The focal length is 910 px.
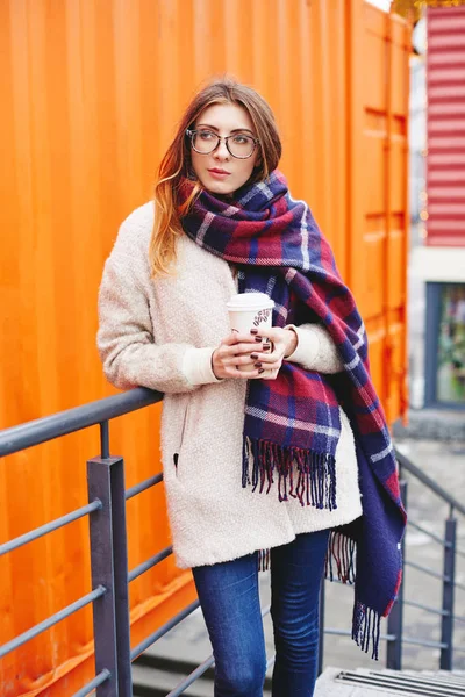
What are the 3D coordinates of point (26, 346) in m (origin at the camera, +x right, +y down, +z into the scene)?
(-0.62, -0.01, 2.75)

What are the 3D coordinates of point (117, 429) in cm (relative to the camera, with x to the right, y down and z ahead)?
(-41, 29, 328)

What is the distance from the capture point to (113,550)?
206 centimetres

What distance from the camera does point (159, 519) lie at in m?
3.53

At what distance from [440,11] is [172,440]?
9250 millimetres

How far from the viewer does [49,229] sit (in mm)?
2832

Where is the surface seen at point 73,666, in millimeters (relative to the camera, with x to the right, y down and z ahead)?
(-525, 1051, 3008)

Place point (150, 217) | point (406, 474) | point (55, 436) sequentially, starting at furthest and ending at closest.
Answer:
point (406, 474) → point (150, 217) → point (55, 436)

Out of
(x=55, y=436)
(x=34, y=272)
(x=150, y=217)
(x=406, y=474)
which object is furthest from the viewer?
(x=406, y=474)

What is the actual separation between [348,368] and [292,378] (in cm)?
17

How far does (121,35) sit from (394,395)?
3.99m

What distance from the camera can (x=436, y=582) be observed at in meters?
6.88

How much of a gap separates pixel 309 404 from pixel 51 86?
1379 millimetres

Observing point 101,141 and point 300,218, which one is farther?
point 101,141

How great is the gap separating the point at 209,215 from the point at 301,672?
1.15 metres

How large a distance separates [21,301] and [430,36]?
28.9 ft

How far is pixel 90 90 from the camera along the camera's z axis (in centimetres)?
300

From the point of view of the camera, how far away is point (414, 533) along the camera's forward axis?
25.9ft

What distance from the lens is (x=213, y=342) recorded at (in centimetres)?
209

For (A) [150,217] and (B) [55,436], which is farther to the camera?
(A) [150,217]

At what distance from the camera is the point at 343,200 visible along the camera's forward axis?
5277mm

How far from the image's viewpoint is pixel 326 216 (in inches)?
197

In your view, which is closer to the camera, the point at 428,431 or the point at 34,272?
the point at 34,272
